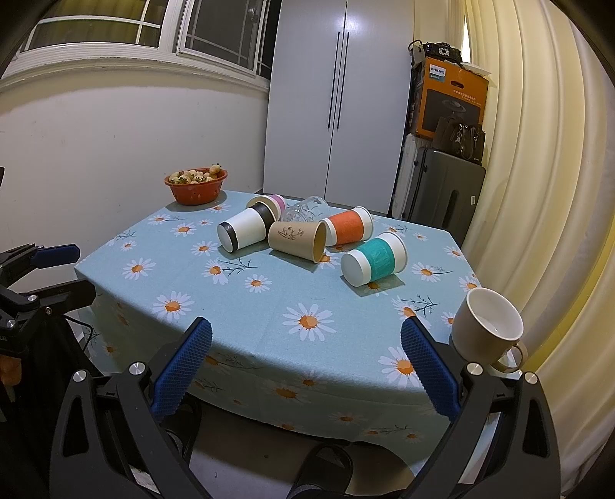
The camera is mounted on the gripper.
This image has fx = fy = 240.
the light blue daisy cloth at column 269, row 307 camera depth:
30.7 cm
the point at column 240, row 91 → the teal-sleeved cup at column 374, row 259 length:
138.6 cm
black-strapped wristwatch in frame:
No
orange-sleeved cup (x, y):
column 347, row 231
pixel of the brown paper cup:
column 296, row 240
